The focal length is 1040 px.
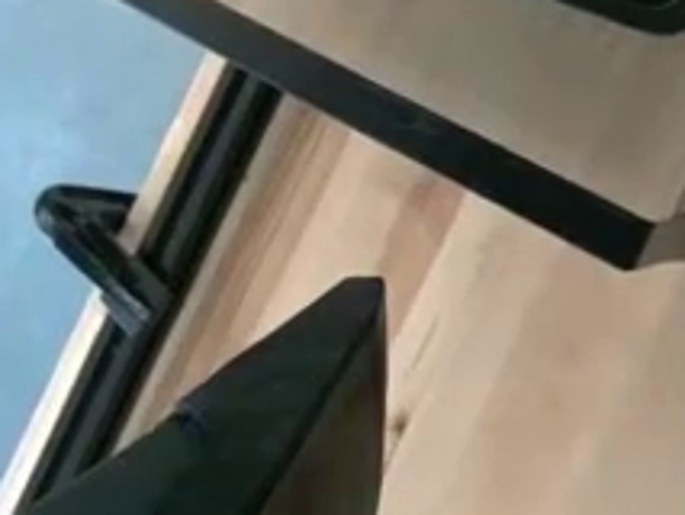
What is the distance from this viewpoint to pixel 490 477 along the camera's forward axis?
39.9cm

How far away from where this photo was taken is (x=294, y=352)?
87 millimetres

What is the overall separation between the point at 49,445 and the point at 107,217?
10.1 cm

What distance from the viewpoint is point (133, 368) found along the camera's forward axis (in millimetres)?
462

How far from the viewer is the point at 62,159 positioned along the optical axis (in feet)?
5.382

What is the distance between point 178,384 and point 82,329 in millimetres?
55

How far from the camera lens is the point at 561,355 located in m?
0.388

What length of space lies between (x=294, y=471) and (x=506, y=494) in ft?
1.122

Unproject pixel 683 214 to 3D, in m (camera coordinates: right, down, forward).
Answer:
(0.079, -0.010, 0.234)

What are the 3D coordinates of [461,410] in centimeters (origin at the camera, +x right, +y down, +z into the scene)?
(4.7, 5.8, 40.5)

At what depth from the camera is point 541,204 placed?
0.210 metres

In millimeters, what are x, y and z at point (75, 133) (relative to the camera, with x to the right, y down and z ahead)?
(-399, -192, 1629)

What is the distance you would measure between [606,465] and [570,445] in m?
0.015

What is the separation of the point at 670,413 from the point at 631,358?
0.023 meters

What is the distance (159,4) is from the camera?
259 mm

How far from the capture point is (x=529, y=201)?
21.1 centimetres

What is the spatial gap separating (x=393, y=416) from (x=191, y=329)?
0.333ft

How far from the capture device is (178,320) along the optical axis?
46.6 centimetres
